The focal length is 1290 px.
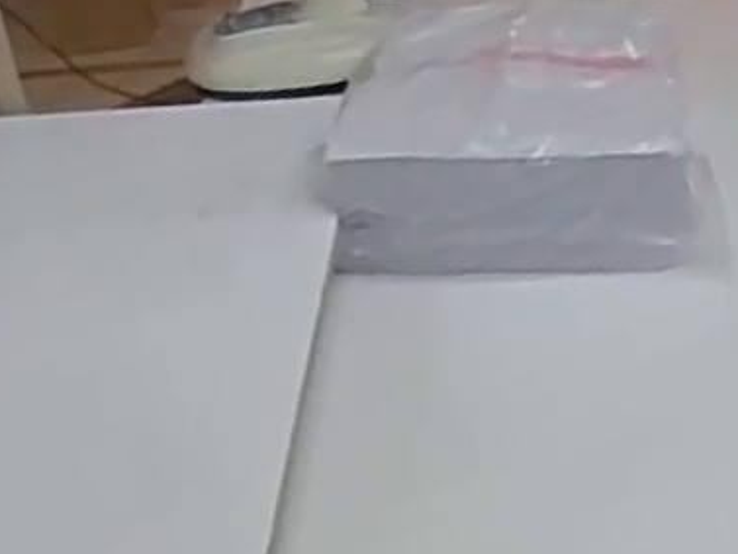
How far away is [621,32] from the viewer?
1427 mm

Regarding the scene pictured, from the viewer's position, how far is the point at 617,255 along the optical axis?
3.744 ft

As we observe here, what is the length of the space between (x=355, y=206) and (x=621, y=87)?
286mm

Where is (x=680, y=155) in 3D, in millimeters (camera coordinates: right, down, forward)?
(270, -106, 1099)

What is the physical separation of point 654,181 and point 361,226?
270mm

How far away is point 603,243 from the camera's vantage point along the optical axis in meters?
1.14

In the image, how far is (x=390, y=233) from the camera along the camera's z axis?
118.6cm

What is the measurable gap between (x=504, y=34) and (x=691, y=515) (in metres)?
0.74

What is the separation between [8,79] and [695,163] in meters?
0.81

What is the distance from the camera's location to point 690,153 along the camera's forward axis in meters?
1.11

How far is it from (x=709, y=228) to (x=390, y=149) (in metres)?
0.29

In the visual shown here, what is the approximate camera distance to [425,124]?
3.976 feet

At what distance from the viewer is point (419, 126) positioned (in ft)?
3.97

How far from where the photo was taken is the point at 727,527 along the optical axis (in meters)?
0.81

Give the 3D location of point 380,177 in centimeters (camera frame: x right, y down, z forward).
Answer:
(1.2, -9.0, 117.3)

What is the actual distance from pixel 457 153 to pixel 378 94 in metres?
0.18

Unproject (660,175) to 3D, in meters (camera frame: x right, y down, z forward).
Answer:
(0.254, -0.090, 1.107)

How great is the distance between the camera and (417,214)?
46.43 inches
